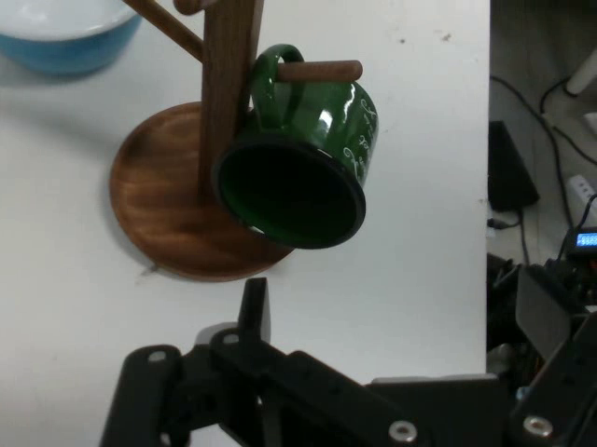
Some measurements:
<question>What's the distance to pixel (35, 242) from the camera position (cm)? Answer in a sentence.</question>
<answer>The depth is 38.9 cm.</answer>
<question>For this image, determine the depth of pixel (70, 326). [cm] Answer in a sentence.</question>
<answer>It's roughly 36.9 cm from the lens.</answer>
<question>Tell me whether pixel (502, 37) is closer to the camera than the wooden mug tree @ (229, 93).</question>
<answer>No</answer>
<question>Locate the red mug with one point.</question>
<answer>I'd need a view that shows the red mug, and this one doesn't.</answer>
